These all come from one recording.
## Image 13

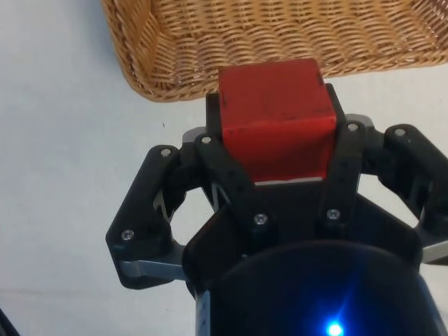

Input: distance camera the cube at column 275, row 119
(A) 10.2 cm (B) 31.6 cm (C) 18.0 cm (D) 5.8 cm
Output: C
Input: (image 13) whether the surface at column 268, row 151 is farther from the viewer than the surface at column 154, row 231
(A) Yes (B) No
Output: A
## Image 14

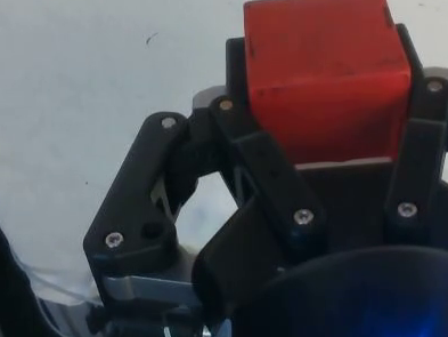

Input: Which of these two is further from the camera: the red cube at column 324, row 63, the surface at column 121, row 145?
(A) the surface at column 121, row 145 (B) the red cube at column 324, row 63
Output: A
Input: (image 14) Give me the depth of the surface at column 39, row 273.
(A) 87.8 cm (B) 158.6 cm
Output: A
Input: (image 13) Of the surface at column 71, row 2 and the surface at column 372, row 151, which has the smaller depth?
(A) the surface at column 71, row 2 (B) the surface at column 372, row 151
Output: B
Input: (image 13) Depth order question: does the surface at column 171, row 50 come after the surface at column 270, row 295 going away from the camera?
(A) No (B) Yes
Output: B
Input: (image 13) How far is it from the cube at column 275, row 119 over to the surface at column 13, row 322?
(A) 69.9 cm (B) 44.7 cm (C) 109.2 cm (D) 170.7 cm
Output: A
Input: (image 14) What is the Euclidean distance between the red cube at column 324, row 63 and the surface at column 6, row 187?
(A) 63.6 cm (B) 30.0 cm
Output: A
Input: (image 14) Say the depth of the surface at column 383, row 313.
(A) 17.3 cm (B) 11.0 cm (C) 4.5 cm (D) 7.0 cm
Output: B
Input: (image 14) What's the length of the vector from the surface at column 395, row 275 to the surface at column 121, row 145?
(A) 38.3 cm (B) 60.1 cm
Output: B
